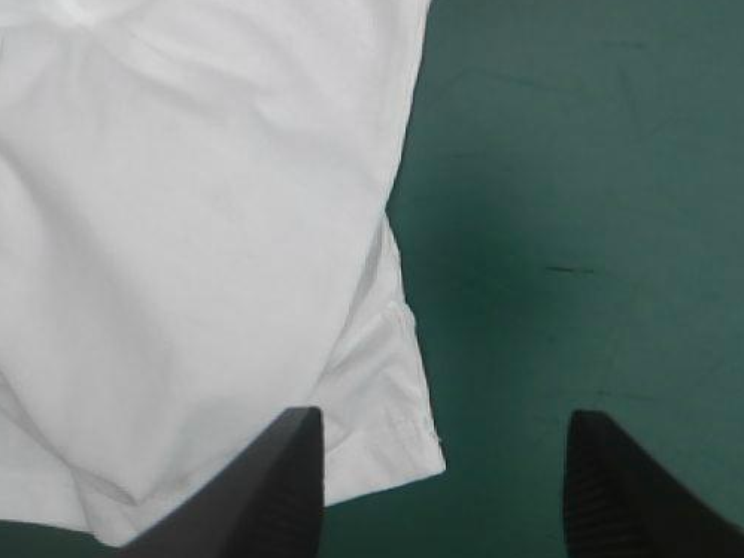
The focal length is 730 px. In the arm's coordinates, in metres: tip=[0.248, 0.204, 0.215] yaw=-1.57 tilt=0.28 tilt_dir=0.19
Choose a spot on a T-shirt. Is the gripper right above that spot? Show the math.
T-shirt: pixel (185, 243)
Spot straight below the gripper: (460, 327)
Error right in the picture ≈ -0.090 m
Error up in the picture ≈ 0.027 m
Picture right, in the arm's axes = (cos(yaw), sin(yaw)) = (cos(-1.57), sin(-1.57)) = (0.001, -1.000)
Picture up, in the arm's axes = (-sin(yaw), cos(yaw)) = (1.000, 0.001)
Move = error right × picture right + error up × picture up = -0.090 × (0.001, -1.000) + 0.027 × (1.000, 0.001) = (0.027, 0.090) m
Target = tip + move = (0.248, 0.204) + (0.027, 0.090) = (0.275, 0.294) m
Distance to move = √(0.027² + 0.090²) = 0.094 m
Lined up (within 0.02 m)? 0.094 ≥ 0.02, so no
